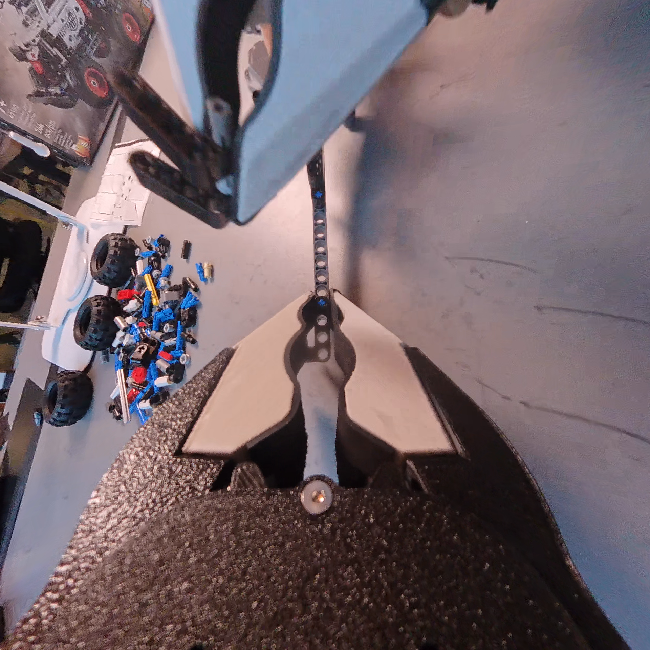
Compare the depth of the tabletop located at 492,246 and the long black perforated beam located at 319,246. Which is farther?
The long black perforated beam.
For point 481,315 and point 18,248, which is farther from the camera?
Point 18,248.
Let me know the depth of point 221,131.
Approximately 3 in.
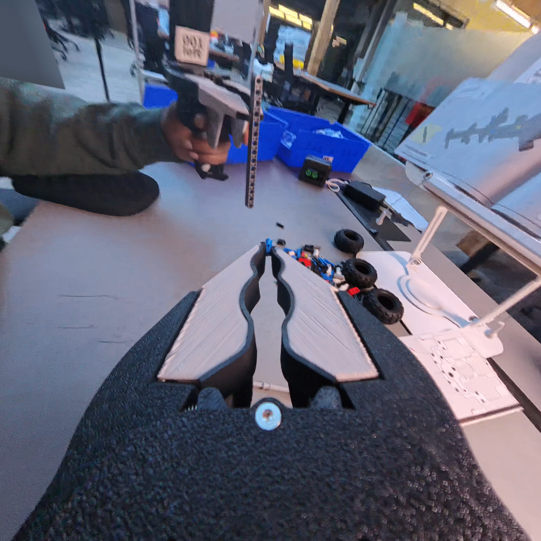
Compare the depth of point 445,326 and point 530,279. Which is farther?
Point 530,279.
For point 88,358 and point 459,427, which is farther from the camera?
Point 88,358.
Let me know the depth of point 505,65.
Approximately 12 in.
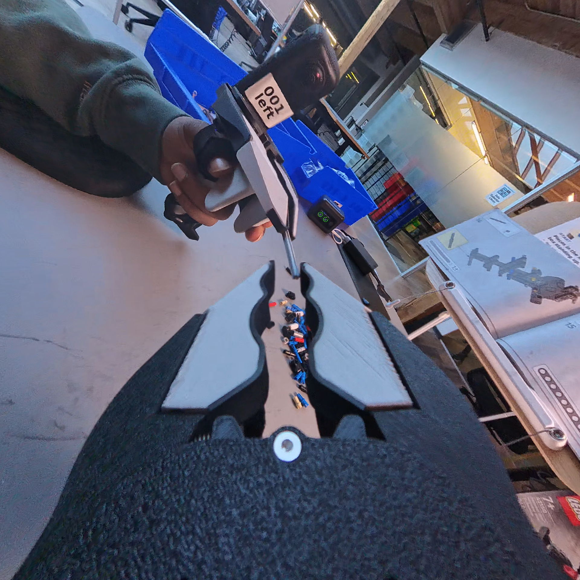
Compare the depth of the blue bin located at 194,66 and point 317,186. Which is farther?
Point 317,186.
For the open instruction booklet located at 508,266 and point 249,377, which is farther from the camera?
The open instruction booklet located at 508,266.
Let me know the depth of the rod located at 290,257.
Approximately 6 in.
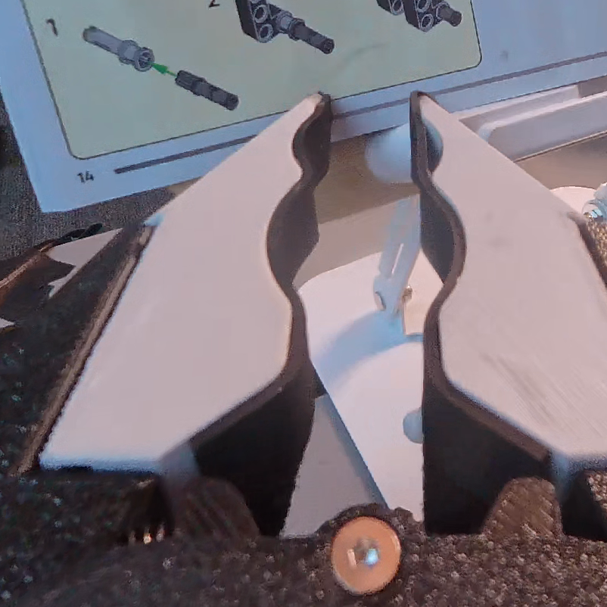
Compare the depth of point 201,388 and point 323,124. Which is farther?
Point 323,124.
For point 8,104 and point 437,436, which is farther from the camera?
Point 8,104.
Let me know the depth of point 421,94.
Approximately 5 in.
